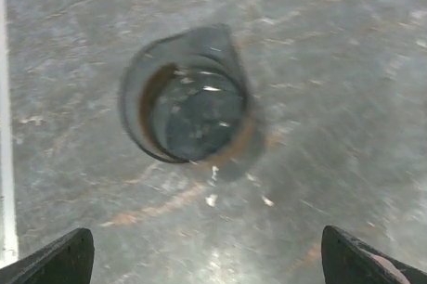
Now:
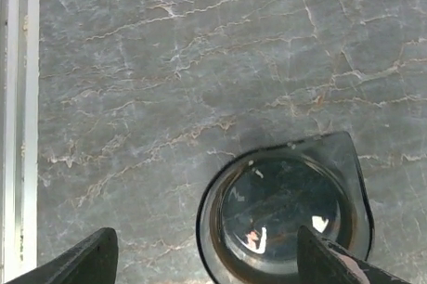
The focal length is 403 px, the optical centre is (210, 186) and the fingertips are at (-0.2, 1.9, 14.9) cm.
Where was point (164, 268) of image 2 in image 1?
[124, 201]
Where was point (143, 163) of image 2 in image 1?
[99, 114]
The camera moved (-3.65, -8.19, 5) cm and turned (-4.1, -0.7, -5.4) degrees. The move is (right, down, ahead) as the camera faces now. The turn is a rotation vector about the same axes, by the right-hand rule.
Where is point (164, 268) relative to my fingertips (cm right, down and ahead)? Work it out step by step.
Same point in image 1: (124, 201)
Lens distortion: small
Corrected for the turn = (124, 201) rotated by (4.1, 0.7, 5.4) degrees = (129, 164)
Disparity in y = 164 - 268 = -104 px
Pixels from centre = 164 - 186 = -22 px
Depth = (focal length * move down - pixels from centre * move ahead) / disparity = (403 * (-8.19) - (-22) * 5) / (-104) = (-3300.57 - (-110)) / (-104) = -3190.57 / (-104) = 30.7 cm
Right of the camera = (x - centre x) * depth / focal length = (164 - 210) * 30.7 / 403 = -3.5 cm
Down from the camera = (y - centre y) * depth / focal length = (268 - 186) * 30.7 / 403 = 6.2 cm
Offset = (right, down, depth) - fingertips = (-3.5, 6.2, 30.7) - (-0.2, 1.9, 14.9) = (-3.3, 4.3, 15.8) cm
Between the fingers? no
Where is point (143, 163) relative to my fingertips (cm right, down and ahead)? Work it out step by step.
Same point in image 1: (99, 114)
Lens distortion: small
Corrected for the turn = (99, 114) rotated by (4.1, 0.7, 5.4) degrees = (111, 74)
Disparity in y = 74 - 163 = -89 px
Pixels from centre = 74 - 186 = -112 px
Depth = (focal length * move down - pixels from centre * move ahead) / disparity = (403 * (-8.19) - (-112) * 5) / (-89) = (-3300.57 - (-560)) / (-89) = -2740.57 / (-89) = 30.8 cm
Right of the camera = (x - centre x) * depth / focal length = (143 - 210) * 30.8 / 403 = -5.1 cm
Down from the camera = (y - centre y) * depth / focal length = (163 - 186) * 30.8 / 403 = -1.8 cm
Offset = (right, down, depth) - fingertips = (-5.1, -1.8, 30.8) - (-0.2, 1.9, 14.9) = (-4.9, -3.7, 15.9) cm
Between the fingers? no
